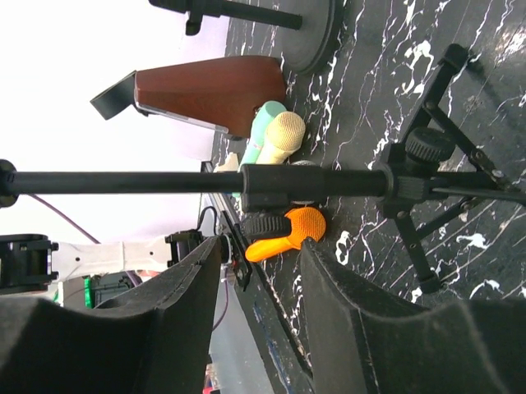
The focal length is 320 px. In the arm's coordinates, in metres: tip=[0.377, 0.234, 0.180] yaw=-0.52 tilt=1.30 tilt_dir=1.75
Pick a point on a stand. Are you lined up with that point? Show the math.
Stand: at (313, 20)
Going straight down, the gripper lands at: (484, 227)
Gap right in the picture ≈ -0.173 m
Gap up in the picture ≈ 0.213 m
Picture right, in the arm's axes = (cos(yaw), sin(yaw)) = (cos(-0.52), sin(-0.52)) = (0.868, -0.497)
Picture up, in the arm's axes = (-sin(yaw), cos(yaw)) = (0.497, 0.868)
Move = gap right · picture right + gap up · picture up = -0.173 · (0.868, -0.497) + 0.213 · (0.497, 0.868) = (-0.044, 0.271) m
Target = tip + move = (0.377, 0.234) + (-0.044, 0.271) = (0.333, 0.505) m
Distance to move = √((-0.044)² + 0.271²) = 0.275 m
Lined up (within 0.02 m)? 0.275 ≥ 0.02, so no
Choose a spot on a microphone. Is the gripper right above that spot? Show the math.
Microphone: at (285, 130)
Going straight down, the gripper lands at: (484, 227)
Gap right in the picture ≈ -0.213 m
Gap up in the picture ≈ 0.097 m
Picture right, in the arm's axes = (cos(yaw), sin(yaw)) = (cos(-0.52), sin(-0.52)) = (0.868, -0.497)
Picture up, in the arm's axes = (-sin(yaw), cos(yaw)) = (0.497, 0.868)
Move = gap right · picture right + gap up · picture up = -0.213 · (0.868, -0.497) + 0.097 · (0.497, 0.868) = (-0.137, 0.190) m
Target = tip + move = (0.377, 0.234) + (-0.137, 0.190) = (0.240, 0.424) m
Distance to move = √((-0.137)² + 0.190²) = 0.234 m
Lined up (within 0.02 m)? 0.234 ≥ 0.02, so no
